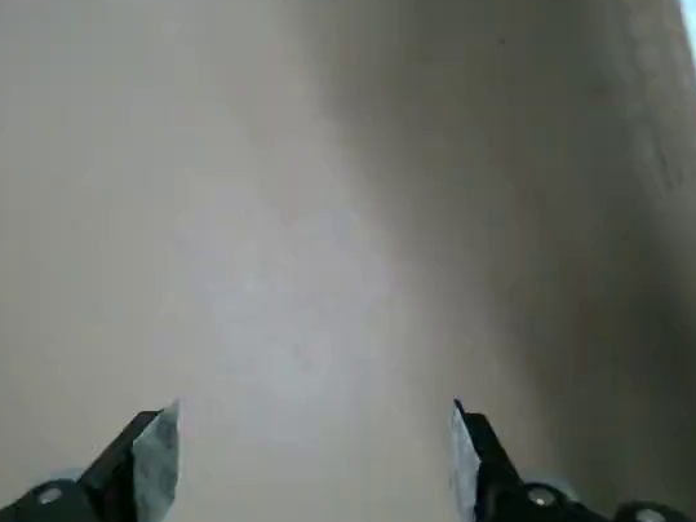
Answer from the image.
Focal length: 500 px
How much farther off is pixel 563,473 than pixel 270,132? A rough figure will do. approximately 10 cm
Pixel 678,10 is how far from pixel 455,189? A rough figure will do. approximately 27 cm
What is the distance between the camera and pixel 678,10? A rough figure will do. approximately 48 cm
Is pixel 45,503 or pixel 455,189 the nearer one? pixel 45,503
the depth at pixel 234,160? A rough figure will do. approximately 49 cm
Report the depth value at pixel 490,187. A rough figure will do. approximately 51 cm
